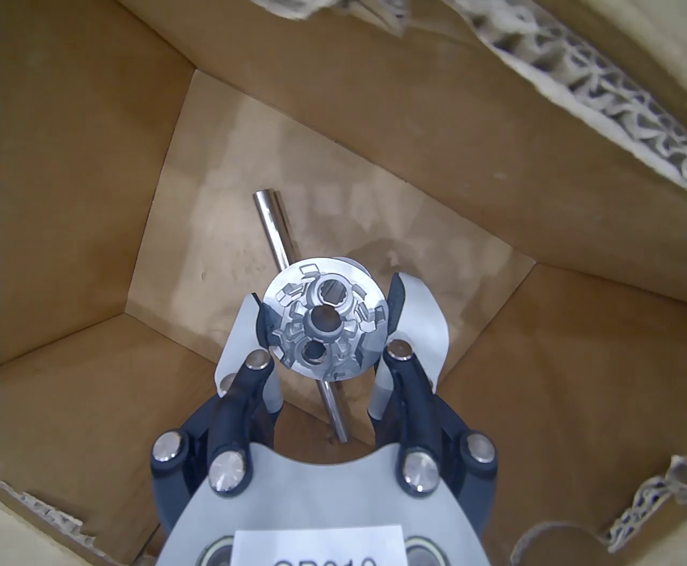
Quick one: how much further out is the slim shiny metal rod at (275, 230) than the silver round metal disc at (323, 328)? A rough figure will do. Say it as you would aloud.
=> three inches
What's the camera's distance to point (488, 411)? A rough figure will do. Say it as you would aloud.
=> seven inches
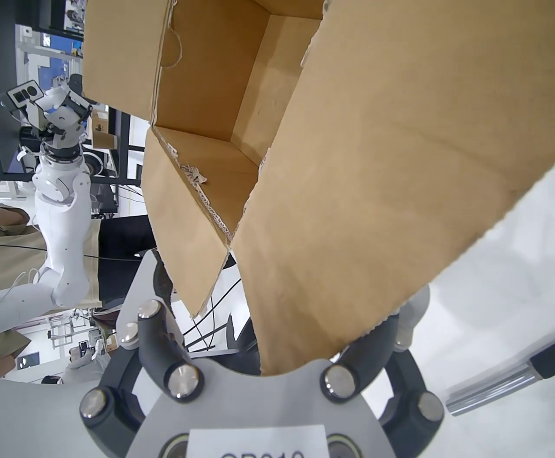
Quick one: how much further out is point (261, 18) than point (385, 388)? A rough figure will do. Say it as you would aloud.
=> three inches
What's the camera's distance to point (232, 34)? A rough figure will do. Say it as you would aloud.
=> twelve inches
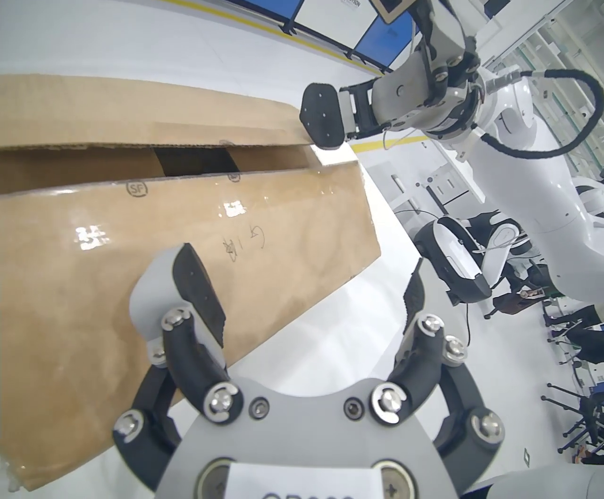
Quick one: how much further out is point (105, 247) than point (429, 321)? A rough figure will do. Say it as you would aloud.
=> one inch
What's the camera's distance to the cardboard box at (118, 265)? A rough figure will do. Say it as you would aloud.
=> four inches
